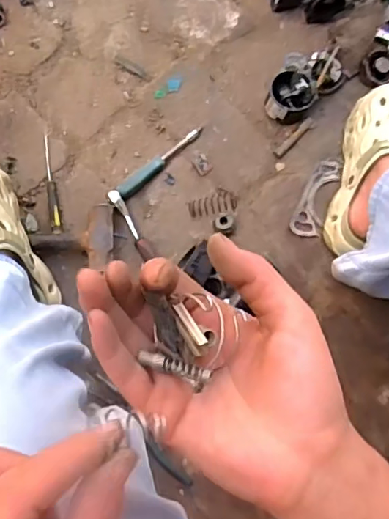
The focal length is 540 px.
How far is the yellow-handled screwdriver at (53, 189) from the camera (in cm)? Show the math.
Opposite edges: (45, 131), (57, 232)
True span parallel to the image plane ~ 14.9 cm
Span in the image = sqrt((57 - 45)**2 + (232 - 131)**2) = 102 px
Depth = focal length * true span / span in the image = 540 * 14.9 / 102 = 78.9 cm
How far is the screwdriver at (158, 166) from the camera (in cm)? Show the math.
Opposite edges: (121, 198), (201, 127)
True span parallel to the image plane ~ 15.8 cm
Span in the image = sqrt((201 - 121)**2 + (198 - 127)**2) = 107 px
Depth = focal length * true span / span in the image = 540 * 15.8 / 107 = 79.7 cm
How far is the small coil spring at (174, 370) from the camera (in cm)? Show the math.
Opposite edges: (139, 352), (207, 382)
True span parallel to the image plane ~ 3.5 cm
Span in the image = sqrt((207 - 139)**2 + (382 - 352)**2) = 74 px
Depth = focal length * true span / span in the image = 540 * 3.5 / 74 = 25.5 cm
